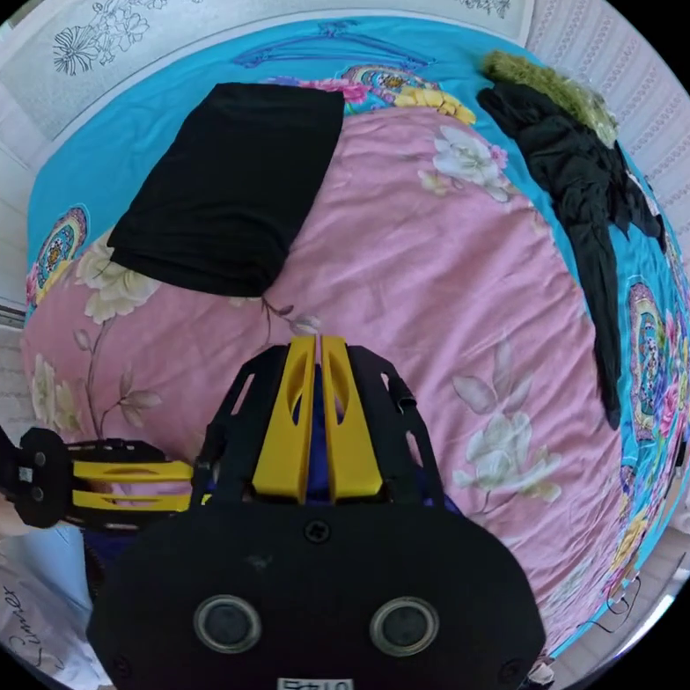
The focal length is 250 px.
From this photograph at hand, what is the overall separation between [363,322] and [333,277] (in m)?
0.046

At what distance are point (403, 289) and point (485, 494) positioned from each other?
216mm

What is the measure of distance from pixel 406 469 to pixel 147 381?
23.5 cm

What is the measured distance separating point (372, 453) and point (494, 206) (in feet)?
0.971

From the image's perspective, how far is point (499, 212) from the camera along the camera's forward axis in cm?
22.8

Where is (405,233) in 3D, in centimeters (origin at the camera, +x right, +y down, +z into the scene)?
(5.8, -10.2, 21.2)

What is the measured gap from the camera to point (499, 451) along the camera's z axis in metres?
0.203

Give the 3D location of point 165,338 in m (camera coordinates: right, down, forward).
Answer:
(-0.166, -0.005, 0.189)

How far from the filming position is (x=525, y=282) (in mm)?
223

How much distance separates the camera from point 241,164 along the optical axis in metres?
0.203

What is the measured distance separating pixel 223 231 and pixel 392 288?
16.5cm

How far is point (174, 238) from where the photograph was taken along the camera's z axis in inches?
7.60

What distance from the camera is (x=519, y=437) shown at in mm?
204

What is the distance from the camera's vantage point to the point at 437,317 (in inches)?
8.13

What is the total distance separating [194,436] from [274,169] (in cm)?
27.1

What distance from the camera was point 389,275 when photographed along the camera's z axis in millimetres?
207

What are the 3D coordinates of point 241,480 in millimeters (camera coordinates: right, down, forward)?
(-27, 37, 57)

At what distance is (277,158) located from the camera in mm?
208
